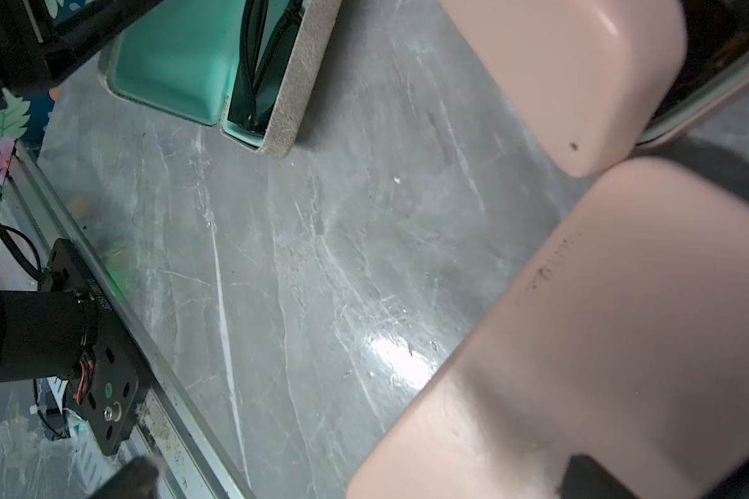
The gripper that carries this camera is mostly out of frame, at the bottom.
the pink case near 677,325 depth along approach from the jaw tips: 2.8 centimeters
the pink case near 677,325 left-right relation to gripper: Right
